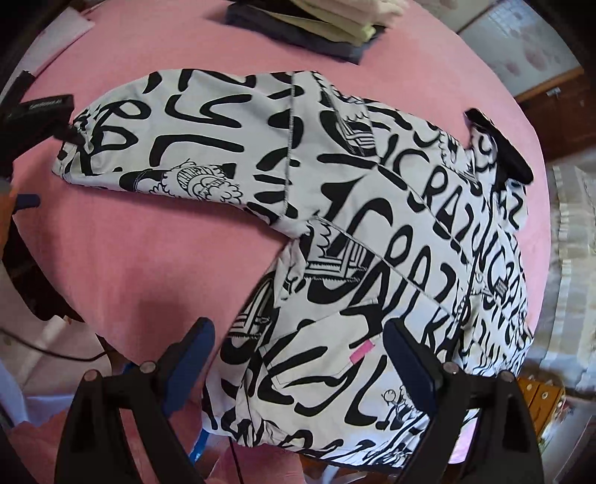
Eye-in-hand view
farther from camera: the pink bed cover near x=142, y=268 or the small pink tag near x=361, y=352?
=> The small pink tag.
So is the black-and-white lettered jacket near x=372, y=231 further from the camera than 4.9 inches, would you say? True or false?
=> True.
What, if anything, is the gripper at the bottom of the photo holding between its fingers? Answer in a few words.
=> Nothing, its fingers are open
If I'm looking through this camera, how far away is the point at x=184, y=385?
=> 3.1 inches.
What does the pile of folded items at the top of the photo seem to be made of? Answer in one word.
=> Fabric
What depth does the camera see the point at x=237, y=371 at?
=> 8.2 inches.
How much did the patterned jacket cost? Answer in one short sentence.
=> I can't tell the jacket's price from the photo.
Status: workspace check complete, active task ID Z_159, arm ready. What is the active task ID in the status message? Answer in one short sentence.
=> The active task ID is Z_159.
